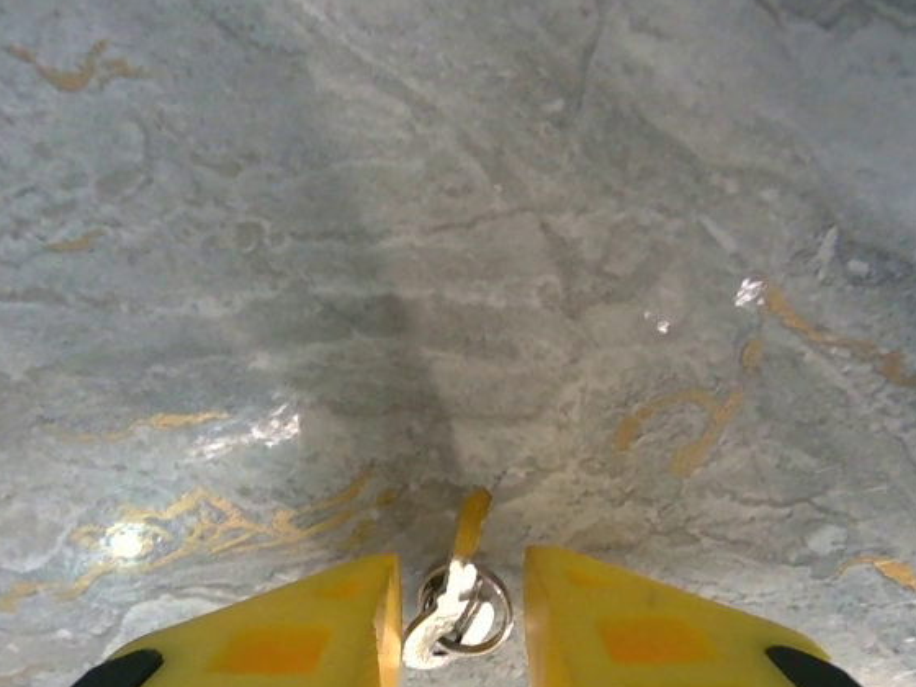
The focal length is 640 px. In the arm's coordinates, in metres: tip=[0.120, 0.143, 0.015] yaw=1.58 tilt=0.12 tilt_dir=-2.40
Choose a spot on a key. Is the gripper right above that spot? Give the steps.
Key: at (457, 610)
Spot straight below the gripper: (466, 563)
Gap right in the image ≈ -0.001 m
Gap up in the image ≈ -0.008 m
Image right, in the arm's axes = (cos(yaw), sin(yaw)) = (cos(1.58), sin(1.58)) = (-0.009, 1.000)
Image up, in the arm's axes = (-sin(yaw), cos(yaw)) = (-1.000, -0.009)
Move = gap right × image right + gap up × image up = -0.001 × (-0.009, 1.000) + (-0.008) × (-1.000, -0.009) = (0.008, -0.001) m
New position = tip + move = (0.120, 0.143) + (0.008, -0.001) = (0.128, 0.142) m
Distance to move = √(0.008² + (-0.001)²) = 0.008 m
Lined up (within 0.02 m)? 0.008 < 0.02, so yes
